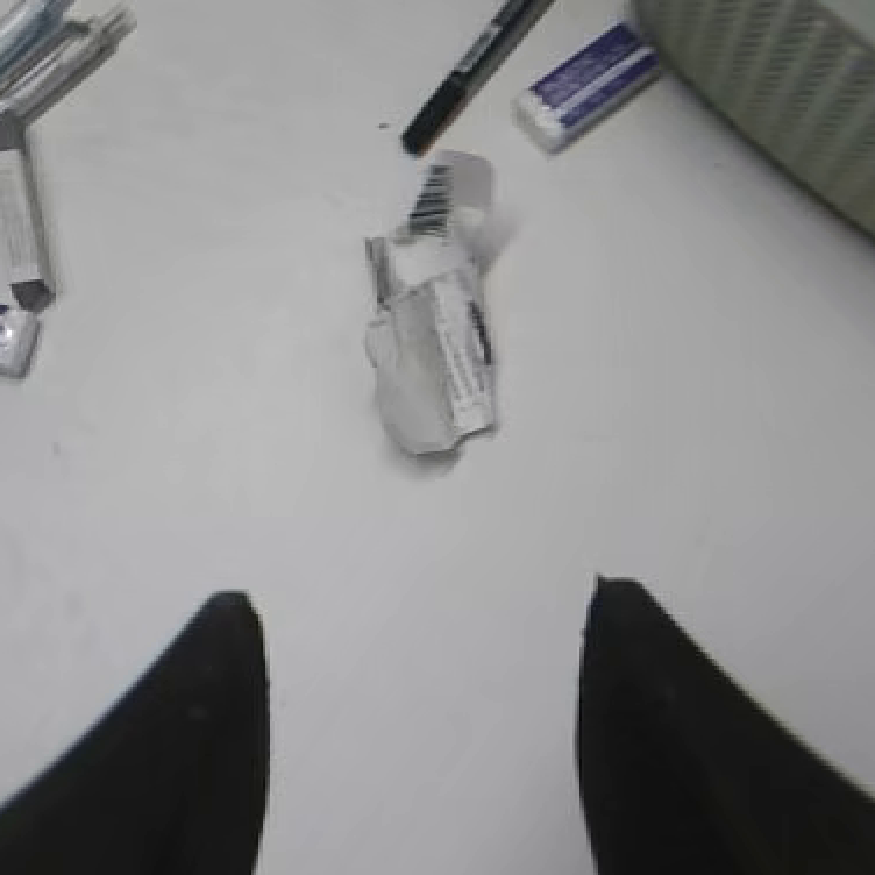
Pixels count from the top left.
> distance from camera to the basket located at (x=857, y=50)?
300 mm
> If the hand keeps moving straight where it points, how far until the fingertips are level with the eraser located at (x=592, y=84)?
291 mm
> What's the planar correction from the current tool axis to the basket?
Right by 116 mm and up by 41 mm
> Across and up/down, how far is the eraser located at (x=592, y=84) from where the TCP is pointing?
Right by 59 mm and up by 22 mm
